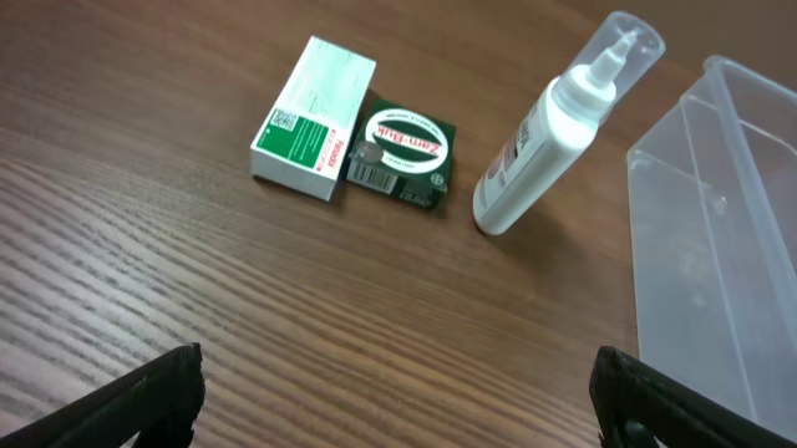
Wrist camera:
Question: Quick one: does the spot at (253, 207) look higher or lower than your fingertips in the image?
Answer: higher

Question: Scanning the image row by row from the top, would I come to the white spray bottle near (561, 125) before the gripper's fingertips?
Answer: yes

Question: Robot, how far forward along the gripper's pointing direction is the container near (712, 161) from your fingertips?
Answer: 0.178 metres

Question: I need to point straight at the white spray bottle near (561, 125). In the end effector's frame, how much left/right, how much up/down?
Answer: 0.082 metres right, 0.028 metres up

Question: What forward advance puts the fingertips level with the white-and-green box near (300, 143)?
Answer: 0.161 metres

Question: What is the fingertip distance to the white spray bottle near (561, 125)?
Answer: 0.158 metres

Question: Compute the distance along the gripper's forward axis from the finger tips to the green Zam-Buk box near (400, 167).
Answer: 0.170 metres

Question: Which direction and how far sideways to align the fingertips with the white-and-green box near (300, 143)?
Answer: 0.057 metres left

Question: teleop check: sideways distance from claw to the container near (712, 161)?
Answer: 0.202 metres right

